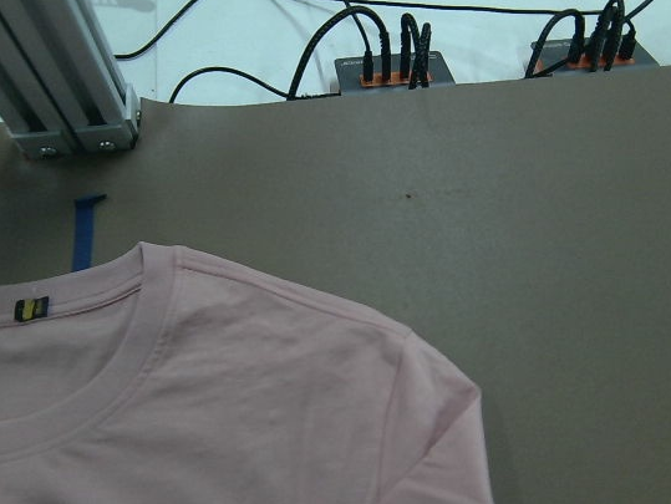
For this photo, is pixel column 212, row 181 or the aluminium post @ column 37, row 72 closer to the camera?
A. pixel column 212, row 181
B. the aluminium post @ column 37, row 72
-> B.
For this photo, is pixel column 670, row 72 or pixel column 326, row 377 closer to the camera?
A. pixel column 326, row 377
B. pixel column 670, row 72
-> A.
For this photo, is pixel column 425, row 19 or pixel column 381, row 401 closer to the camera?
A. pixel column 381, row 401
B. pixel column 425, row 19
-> A.
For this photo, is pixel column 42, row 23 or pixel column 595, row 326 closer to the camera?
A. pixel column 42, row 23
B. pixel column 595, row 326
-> A.
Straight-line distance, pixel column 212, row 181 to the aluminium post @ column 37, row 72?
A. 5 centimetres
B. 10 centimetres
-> B.
